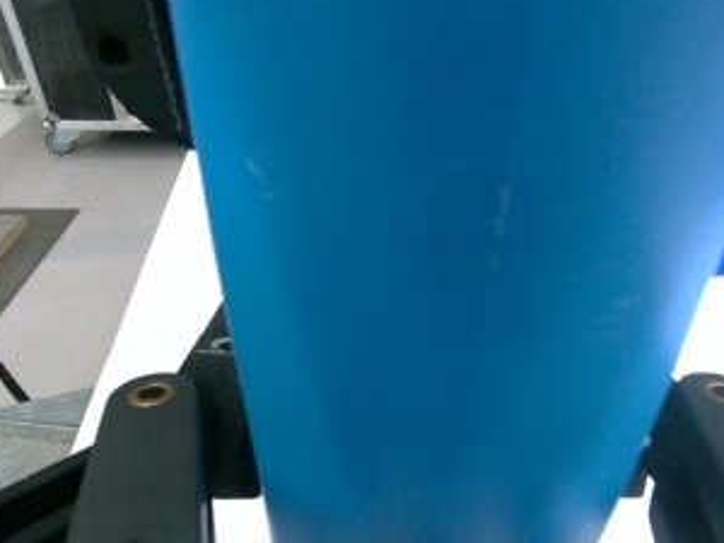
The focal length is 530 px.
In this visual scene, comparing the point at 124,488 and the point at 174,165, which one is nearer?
the point at 124,488

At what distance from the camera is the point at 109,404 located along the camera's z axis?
2.77 inches

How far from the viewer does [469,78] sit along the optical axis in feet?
0.12

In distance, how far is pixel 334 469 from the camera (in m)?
0.06

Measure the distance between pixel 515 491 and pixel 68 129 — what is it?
85.61 inches

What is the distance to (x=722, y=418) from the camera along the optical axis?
0.07 meters

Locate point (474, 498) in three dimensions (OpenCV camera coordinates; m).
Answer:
(0.013, 0.026, 0.060)

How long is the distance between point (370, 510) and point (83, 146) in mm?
2224

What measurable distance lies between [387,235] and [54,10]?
2069 millimetres

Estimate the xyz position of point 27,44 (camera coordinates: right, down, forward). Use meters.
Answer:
(-1.110, -0.754, 1.722)

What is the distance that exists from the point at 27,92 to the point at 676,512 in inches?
116.91

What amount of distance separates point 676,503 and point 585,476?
0.02m

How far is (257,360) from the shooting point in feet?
0.19

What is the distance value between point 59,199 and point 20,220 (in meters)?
0.16

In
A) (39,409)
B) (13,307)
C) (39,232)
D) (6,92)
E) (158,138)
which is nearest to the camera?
(39,409)

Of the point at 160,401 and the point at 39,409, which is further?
the point at 39,409

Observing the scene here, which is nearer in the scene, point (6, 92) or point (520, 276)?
point (520, 276)

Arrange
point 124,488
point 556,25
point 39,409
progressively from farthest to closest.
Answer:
point 39,409 → point 124,488 → point 556,25

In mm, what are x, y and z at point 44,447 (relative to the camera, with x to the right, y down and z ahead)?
(-183, 102, 300)

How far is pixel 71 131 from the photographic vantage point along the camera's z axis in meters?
1.91

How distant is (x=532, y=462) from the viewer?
0.191 feet

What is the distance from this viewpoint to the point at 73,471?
0.07 meters

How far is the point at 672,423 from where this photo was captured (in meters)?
0.07
